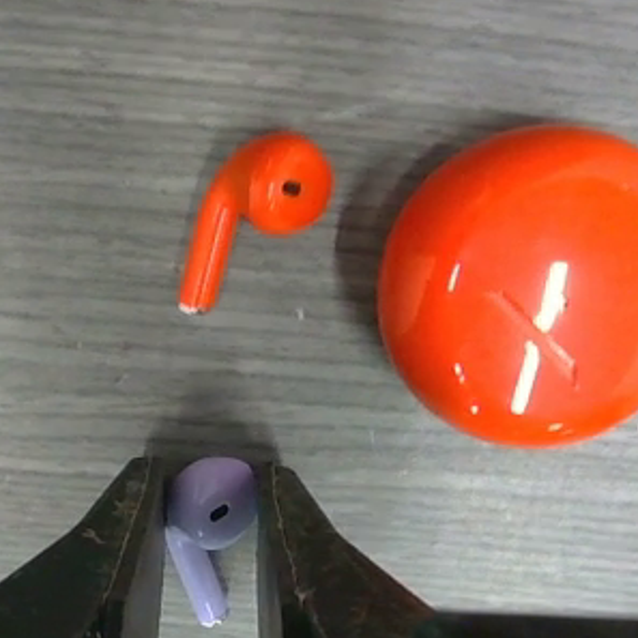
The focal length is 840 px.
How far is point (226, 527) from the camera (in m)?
0.14
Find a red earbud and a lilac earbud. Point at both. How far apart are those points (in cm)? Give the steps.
Red earbud: at (273, 181), depth ~ 12.4 cm
Lilac earbud: at (211, 497), depth ~ 14.3 cm
Gap across the image ~ 5.0 cm
Depth gap = 14.3 - 12.4 = 1.9 cm
Total distance = sqrt(gap across the image**2 + depth gap**2) = sqrt(5.0**2 + 1.9**2) = 5.3 cm
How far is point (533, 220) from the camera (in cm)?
11.8
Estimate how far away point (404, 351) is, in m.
0.13
